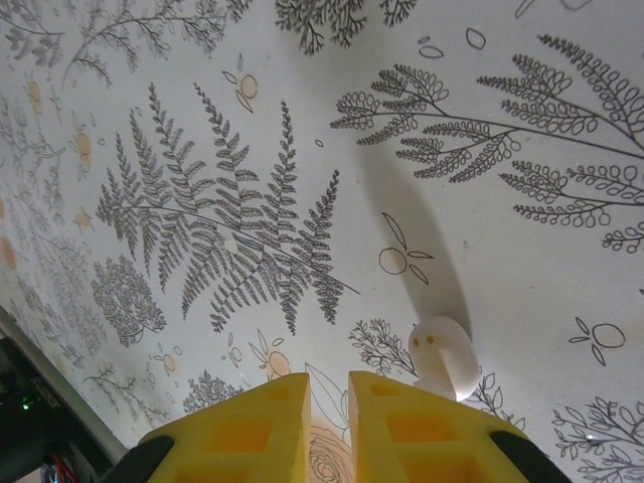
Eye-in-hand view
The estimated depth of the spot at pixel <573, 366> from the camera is 0.089 m.
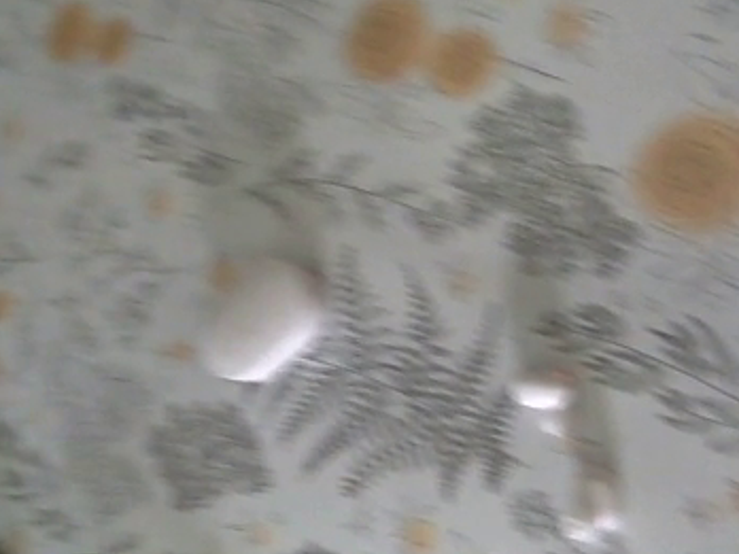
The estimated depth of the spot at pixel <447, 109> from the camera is 0.346 m.
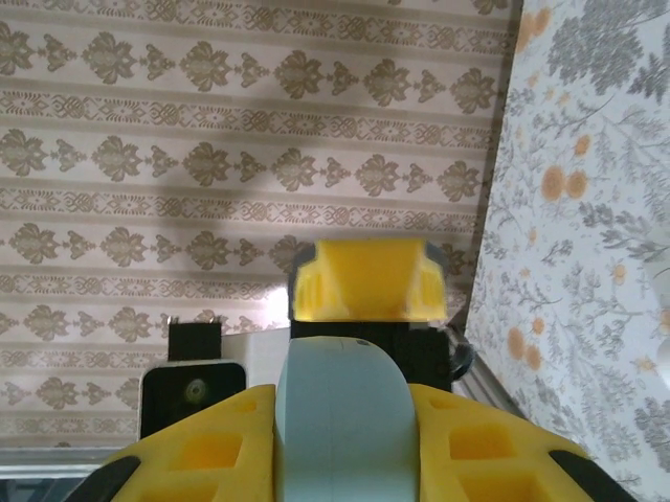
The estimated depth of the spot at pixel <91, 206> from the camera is 0.640 m.
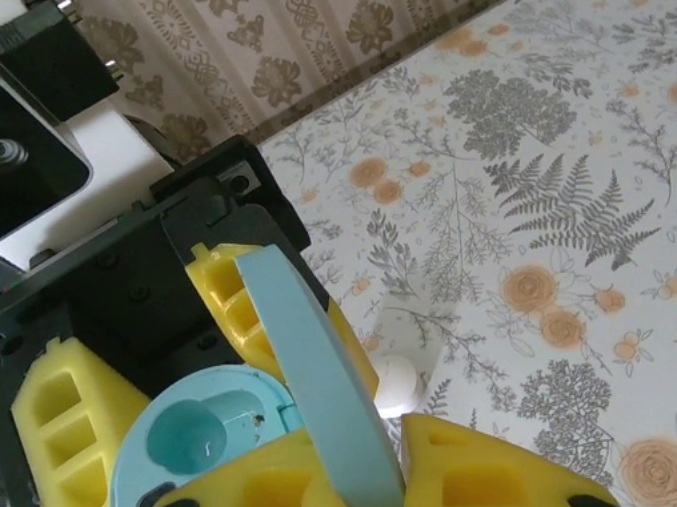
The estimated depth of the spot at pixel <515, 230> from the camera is 0.422 m.
